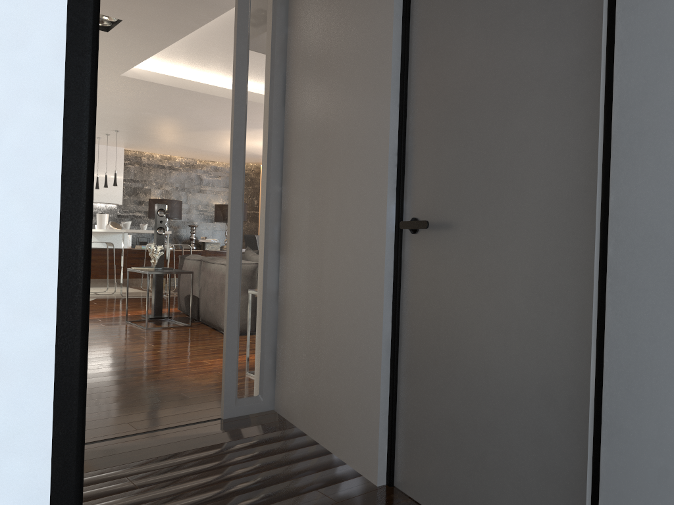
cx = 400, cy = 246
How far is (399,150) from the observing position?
7.02 ft

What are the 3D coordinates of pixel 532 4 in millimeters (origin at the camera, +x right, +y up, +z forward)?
(367, 676, 1612)

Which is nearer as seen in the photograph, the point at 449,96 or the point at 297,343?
the point at 449,96

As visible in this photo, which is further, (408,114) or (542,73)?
(408,114)

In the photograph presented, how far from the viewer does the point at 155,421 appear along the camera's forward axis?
2794 millimetres

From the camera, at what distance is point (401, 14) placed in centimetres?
215

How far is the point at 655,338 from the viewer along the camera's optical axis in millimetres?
1004

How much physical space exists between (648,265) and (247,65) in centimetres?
244

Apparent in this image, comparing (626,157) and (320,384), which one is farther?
(320,384)

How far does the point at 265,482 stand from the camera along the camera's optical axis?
2.13 metres

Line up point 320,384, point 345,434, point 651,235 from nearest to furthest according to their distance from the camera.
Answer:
point 651,235
point 345,434
point 320,384

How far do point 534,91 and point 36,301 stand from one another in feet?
4.64

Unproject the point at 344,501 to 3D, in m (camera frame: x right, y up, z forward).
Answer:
(-0.19, -0.88, 2.00)

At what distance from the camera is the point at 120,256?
10144 mm

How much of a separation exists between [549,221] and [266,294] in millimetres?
1869

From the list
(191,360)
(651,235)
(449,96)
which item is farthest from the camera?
(191,360)

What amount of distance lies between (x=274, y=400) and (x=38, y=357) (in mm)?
2773

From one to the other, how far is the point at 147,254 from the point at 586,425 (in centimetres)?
1036

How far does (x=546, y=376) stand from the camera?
153 cm

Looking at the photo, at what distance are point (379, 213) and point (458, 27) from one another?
0.71 meters

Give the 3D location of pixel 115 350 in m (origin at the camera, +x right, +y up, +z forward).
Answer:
(-2.22, -0.81, 4.50)

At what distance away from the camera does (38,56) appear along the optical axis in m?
0.42

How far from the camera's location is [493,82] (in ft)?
5.70
